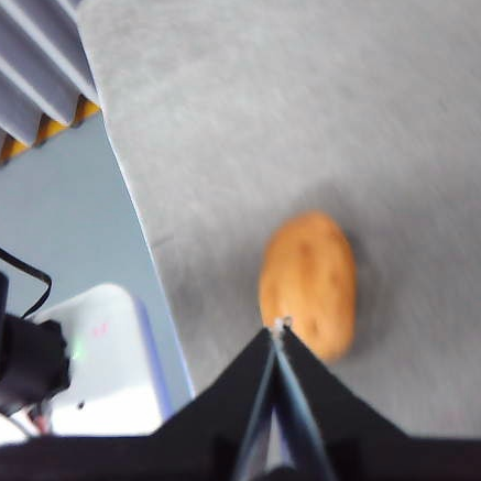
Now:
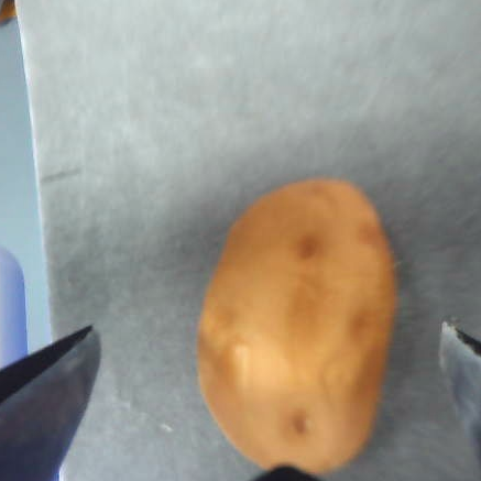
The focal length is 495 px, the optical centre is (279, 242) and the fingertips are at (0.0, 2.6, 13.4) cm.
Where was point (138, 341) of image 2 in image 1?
[224, 323]
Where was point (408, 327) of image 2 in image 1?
[371, 285]
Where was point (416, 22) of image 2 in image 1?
[348, 115]
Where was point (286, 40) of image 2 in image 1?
[277, 139]
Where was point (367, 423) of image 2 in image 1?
[348, 326]
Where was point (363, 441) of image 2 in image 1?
[348, 336]
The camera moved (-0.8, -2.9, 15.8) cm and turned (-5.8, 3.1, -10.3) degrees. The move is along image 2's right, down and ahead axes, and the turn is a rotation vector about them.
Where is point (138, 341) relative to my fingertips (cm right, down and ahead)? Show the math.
Match in image 1: (224, 323)
Lens distortion: small
With the camera's turn undone = (224, 323) rotated by (5.8, -3.1, 10.3) degrees = (188, 259)
Disparity in y = 259 - 341 = -82 px
Pixels from centre = 259 - 242 = 17 px
Depth = (focal length * move down - pixels from centre * move ahead) / disparity = (495 * (-2.9) - 17 * 15.8) / (-82) = (-1435.5 - 268.6) / (-82) = -1704.1 / (-82) = 20.8 cm
Right of the camera = (x - centre x) * depth / focal length = (138 - 279) * 20.8 / 495 = -5.9 cm
Down from the camera = (y - centre y) * depth / focal length = (341 - 242) * 20.8 / 495 = 4.2 cm
Offset = (right, down, depth) - fingertips = (-5.9, 4.2, 20.8) - (0.0, 2.6, 13.4) = (-5.9, 1.6, 7.4) cm
Between the fingers? no
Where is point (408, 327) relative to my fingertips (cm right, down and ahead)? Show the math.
Match in image 1: (371, 285)
Lens distortion: small
With the camera's turn undone = (371, 285) rotated by (5.8, -3.1, 10.3) degrees = (339, 248)
Disparity in y = 248 - 327 = -79 px
Pixels from centre = 248 - 242 = 6 px
Depth = (focal length * move down - pixels from centre * move ahead) / disparity = (495 * (-2.9) - 6 * 15.8) / (-79) = (-1435.5 - 94.8) / (-79) = -1530.3 / (-79) = 19.4 cm
Right of the camera = (x - centre x) * depth / focal length = (408 - 279) * 19.4 / 495 = 5.1 cm
Down from the camera = (y - centre y) * depth / focal length = (327 - 242) * 19.4 / 495 = 3.3 cm
Offset = (right, down, depth) - fingertips = (5.1, 3.3, 19.4) - (0.0, 2.6, 13.4) = (5.1, 0.7, 6.0) cm
Between the fingers? no
